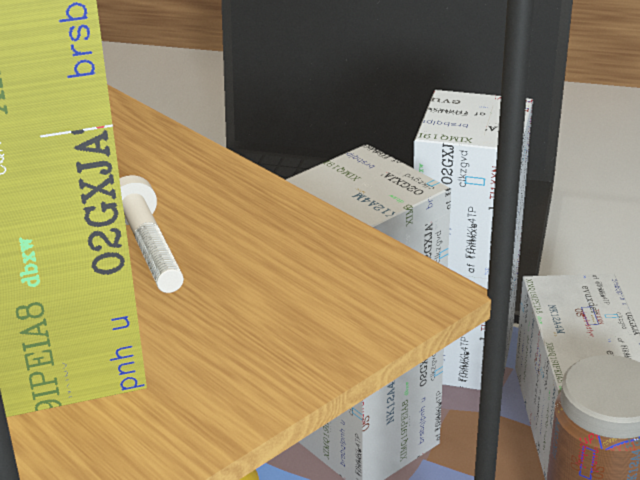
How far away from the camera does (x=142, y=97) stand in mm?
1245

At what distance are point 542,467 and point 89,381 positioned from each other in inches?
15.86

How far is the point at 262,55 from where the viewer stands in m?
1.071

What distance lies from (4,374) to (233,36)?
2.214 ft

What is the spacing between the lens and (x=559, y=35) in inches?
39.21

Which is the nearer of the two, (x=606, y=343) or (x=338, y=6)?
(x=606, y=343)

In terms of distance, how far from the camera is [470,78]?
1032 millimetres

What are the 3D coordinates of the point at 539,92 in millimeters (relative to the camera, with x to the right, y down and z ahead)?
(190, -128, 1022)

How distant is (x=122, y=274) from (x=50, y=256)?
0.027 metres

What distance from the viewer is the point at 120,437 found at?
1.440 feet

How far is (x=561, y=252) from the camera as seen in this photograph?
0.982 metres

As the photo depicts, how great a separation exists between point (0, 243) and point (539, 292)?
1.524 feet

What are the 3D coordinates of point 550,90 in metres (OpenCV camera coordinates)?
(0.199, -0.129, 1.018)

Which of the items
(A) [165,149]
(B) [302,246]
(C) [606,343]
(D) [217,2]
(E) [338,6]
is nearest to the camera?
(B) [302,246]

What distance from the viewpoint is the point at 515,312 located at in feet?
2.936

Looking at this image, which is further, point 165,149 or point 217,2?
point 217,2

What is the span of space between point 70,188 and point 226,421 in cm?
10.7

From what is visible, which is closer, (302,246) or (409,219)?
(302,246)

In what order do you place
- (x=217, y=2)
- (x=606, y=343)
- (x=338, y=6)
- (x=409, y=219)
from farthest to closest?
(x=217, y=2), (x=338, y=6), (x=606, y=343), (x=409, y=219)

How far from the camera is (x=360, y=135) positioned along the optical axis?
3.549 feet

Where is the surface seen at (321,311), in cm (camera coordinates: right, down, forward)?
(0.1, 3.0, 50.2)

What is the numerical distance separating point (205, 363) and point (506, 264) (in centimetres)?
13.2

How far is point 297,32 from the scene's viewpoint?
1.053 m
